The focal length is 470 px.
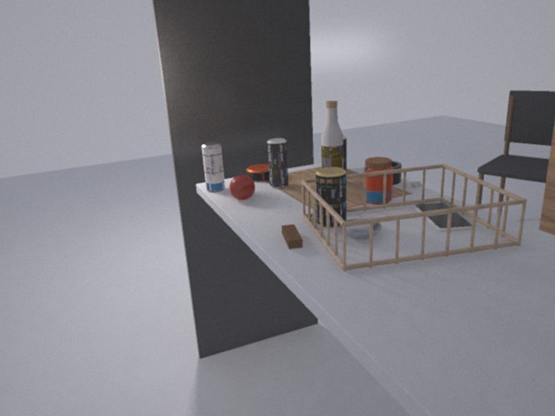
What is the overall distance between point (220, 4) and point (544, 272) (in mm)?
1255

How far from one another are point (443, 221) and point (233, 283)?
1053 mm

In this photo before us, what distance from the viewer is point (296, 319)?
2.047 m

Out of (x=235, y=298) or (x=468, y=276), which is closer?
(x=468, y=276)

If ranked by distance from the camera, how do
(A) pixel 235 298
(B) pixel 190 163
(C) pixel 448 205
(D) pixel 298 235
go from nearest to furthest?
(D) pixel 298 235, (C) pixel 448 205, (B) pixel 190 163, (A) pixel 235 298

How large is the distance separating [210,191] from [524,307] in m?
0.851

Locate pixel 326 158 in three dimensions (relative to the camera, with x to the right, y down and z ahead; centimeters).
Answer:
(13.4, -13.4, 127.3)

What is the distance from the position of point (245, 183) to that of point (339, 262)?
43.9 cm

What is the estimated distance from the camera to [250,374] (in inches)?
71.08

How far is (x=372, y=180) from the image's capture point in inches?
44.14

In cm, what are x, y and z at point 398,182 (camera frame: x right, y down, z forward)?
(33.3, -6.9, 129.2)

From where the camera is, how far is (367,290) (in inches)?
30.06

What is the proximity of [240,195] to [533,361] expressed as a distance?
778 mm

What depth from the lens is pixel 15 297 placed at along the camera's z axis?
2470mm

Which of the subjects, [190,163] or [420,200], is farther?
[190,163]

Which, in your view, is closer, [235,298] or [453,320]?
[453,320]

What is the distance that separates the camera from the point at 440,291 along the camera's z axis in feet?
2.452

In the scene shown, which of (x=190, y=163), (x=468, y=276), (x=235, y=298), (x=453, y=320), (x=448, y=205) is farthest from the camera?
(x=235, y=298)

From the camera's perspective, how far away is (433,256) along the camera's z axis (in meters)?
0.853

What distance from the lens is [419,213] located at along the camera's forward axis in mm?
821

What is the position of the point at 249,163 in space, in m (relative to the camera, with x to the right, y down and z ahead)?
(-0.107, -0.169, 1.742)

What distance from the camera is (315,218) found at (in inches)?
38.76

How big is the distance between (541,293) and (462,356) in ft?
0.732
